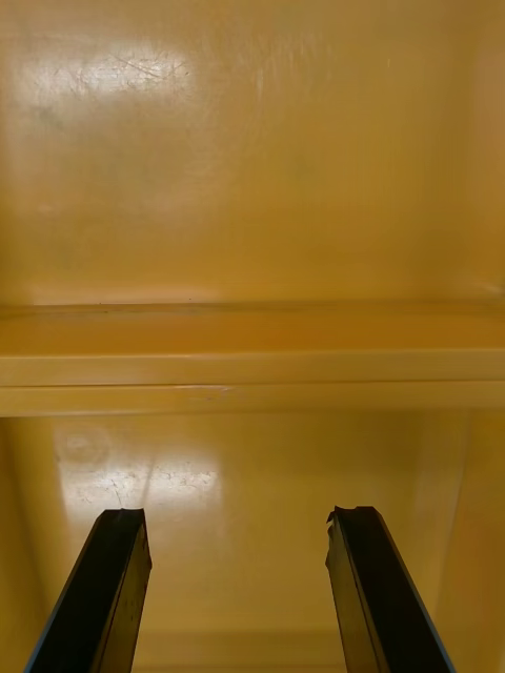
**Is pixel (x=94, y=134) nearer the camera than pixel (x=257, y=378), or is it the reverse? Return JSON.**
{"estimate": "pixel (x=257, y=378)"}

**What's the as-the-crow-flies distance from pixel (x=133, y=266) to pixel (x=306, y=85)? Give it in m. Return JSON.**
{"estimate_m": 0.130}

**Say the depth of pixel (x=345, y=39). Give it in m. Return JSON.**
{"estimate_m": 0.198}

**Measure pixel (x=94, y=134) to pixel (x=257, y=378), straight line. Give it in m. Return JSON.**
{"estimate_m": 0.150}

**How far back from the lens is pixel (x=133, y=266)? Give it in m. Return JSON.**
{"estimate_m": 0.232}

**What's the camera's distance to pixel (x=105, y=63)? Give it in m. Return JSON.**
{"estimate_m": 0.201}

**How far into the scene is pixel (x=306, y=85), counting from the camera? Give it in m. Return JSON.**
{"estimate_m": 0.204}

